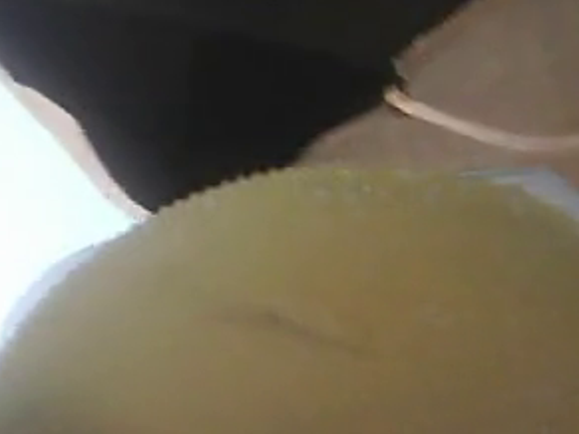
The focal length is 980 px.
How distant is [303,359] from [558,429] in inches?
1.00

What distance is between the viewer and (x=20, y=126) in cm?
66.4

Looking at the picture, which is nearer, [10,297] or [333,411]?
[333,411]

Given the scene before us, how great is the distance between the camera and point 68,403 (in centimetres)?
9.9

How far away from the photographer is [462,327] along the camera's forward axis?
0.310 ft

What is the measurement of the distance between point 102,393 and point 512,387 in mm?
40

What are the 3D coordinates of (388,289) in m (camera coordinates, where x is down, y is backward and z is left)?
(0.007, -0.096, -0.010)

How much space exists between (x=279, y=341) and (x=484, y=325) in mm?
20

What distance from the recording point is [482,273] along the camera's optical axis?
9.7cm

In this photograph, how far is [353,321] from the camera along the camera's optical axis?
0.095 m

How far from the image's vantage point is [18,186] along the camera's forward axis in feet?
2.123

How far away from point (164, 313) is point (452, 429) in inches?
1.22

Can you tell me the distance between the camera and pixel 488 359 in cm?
9.4

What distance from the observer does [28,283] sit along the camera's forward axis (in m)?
0.617

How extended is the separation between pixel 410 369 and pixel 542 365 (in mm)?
13

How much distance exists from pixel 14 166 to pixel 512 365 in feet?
1.957

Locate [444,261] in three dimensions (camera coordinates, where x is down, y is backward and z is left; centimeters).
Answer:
(0.5, -9.8, -1.6)

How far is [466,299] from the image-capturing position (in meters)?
0.096

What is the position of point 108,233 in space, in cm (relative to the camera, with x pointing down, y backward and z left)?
(1.1, -61.1, 11.1)
